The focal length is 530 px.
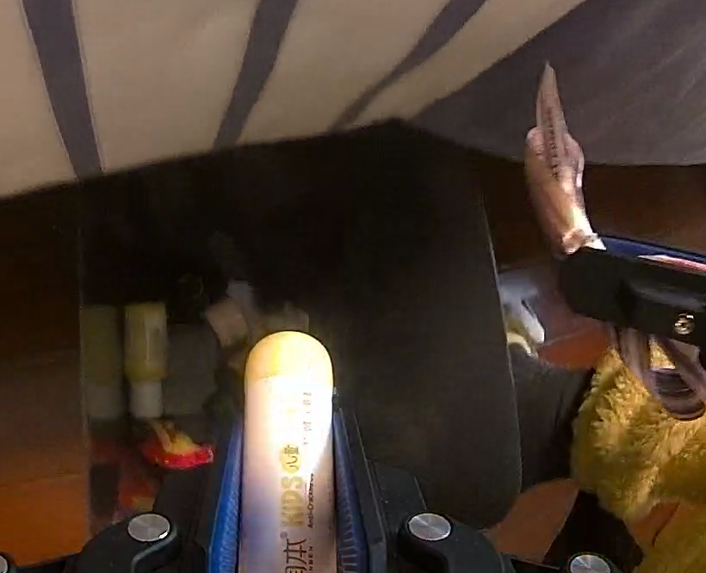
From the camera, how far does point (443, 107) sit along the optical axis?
0.228 m

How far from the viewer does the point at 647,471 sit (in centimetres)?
27.4

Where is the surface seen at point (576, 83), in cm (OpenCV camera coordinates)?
(9.4, -8.3, 19.4)

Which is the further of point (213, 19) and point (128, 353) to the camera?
point (128, 353)

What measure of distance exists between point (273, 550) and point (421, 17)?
0.451 feet

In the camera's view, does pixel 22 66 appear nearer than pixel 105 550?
No

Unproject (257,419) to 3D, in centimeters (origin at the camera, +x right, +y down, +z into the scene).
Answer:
(-2.0, 2.8, 10.8)

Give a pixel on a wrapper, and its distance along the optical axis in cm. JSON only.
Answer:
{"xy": [553, 163], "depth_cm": 14.9}

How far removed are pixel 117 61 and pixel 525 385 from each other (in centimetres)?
35.8

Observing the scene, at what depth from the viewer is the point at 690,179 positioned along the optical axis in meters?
0.811

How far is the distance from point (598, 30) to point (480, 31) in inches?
1.83

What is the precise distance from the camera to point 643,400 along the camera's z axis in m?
0.289

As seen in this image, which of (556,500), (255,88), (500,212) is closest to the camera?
(255,88)

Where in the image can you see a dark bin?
(411, 292)

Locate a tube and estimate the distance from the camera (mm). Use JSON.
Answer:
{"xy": [287, 481], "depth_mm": 98}

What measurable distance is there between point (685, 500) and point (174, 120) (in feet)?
1.077

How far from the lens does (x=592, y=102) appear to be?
0.214 m

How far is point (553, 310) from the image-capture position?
56.3cm

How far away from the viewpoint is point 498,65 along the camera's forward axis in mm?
184

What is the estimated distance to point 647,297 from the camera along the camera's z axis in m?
0.111
